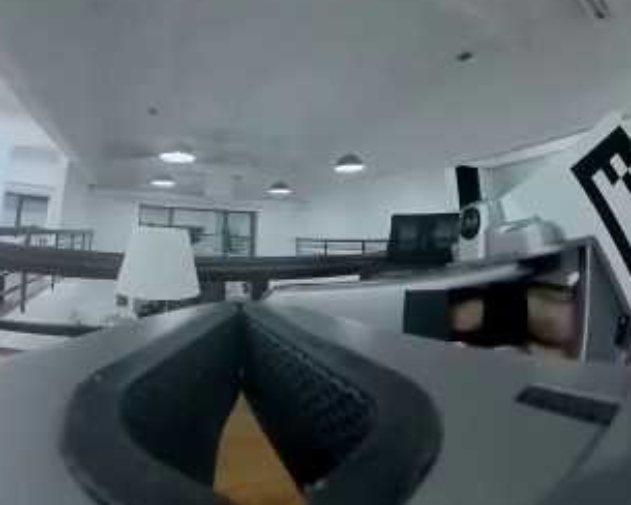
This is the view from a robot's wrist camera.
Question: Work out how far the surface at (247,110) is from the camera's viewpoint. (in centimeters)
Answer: 415.7 cm

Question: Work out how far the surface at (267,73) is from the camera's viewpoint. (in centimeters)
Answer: 339.9 cm

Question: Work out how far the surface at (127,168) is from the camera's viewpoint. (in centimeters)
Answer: 542.2 cm

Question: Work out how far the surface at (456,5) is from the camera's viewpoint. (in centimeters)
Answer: 258.4 cm

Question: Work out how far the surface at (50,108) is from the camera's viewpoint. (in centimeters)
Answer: 210.2 cm

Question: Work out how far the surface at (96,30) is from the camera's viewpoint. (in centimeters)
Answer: 218.2 cm

